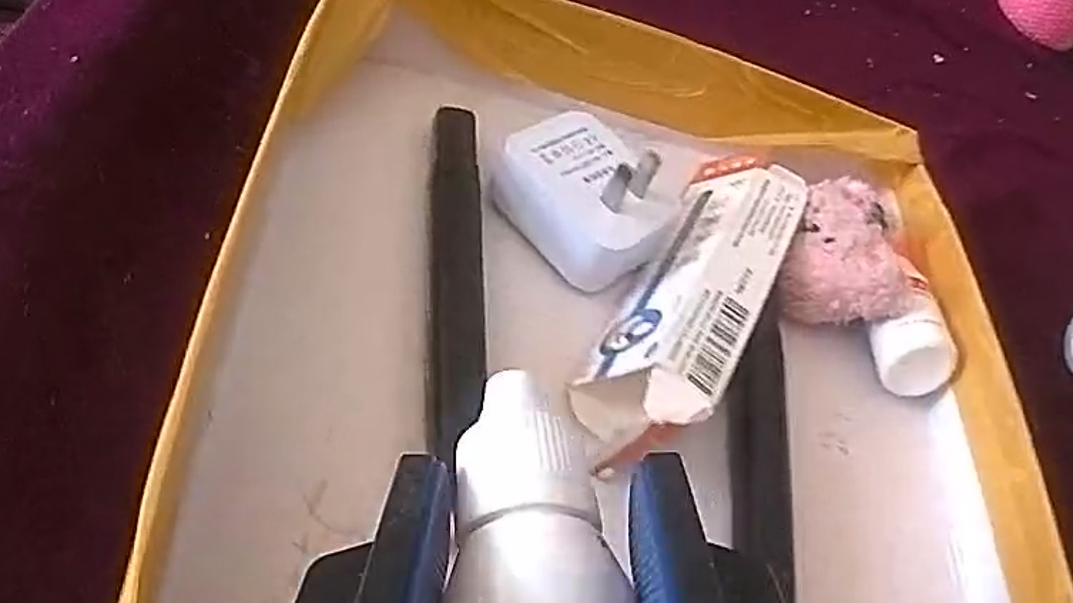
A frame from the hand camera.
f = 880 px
<question>Depth estimate for the white plug at (569, 183), please. (in meters) Reply in plain English.</question>
<answer>Roughly 0.252 meters.</answer>
<question>Confirm or deny: the white plug at (569, 183) is wider than 0.1 meters. Yes or no?</question>
<answer>No</answer>
